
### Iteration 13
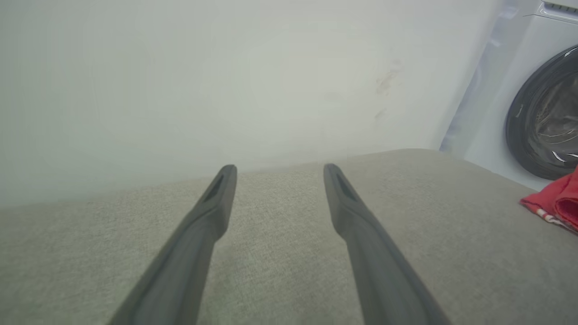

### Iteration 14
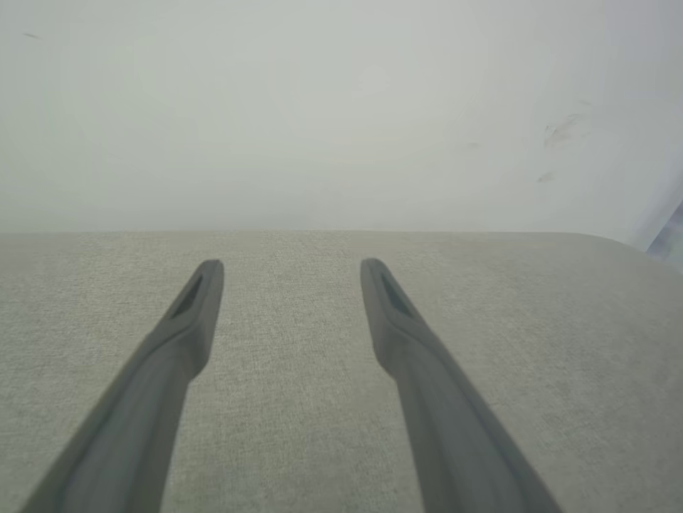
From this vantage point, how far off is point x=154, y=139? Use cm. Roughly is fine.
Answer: Looks like 45 cm.
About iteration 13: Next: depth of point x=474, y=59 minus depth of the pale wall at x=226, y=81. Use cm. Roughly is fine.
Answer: 29 cm, approximately.
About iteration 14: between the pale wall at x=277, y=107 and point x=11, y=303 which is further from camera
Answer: The pale wall at x=277, y=107.
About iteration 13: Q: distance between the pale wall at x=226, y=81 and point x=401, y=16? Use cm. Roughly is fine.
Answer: It comes to 43 cm.
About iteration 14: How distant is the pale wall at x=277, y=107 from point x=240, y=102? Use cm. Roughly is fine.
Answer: That's roughly 5 cm.
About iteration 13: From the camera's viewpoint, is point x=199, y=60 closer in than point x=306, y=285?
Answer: nope
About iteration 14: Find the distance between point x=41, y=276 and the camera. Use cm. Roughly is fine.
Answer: About 25 cm from the camera.
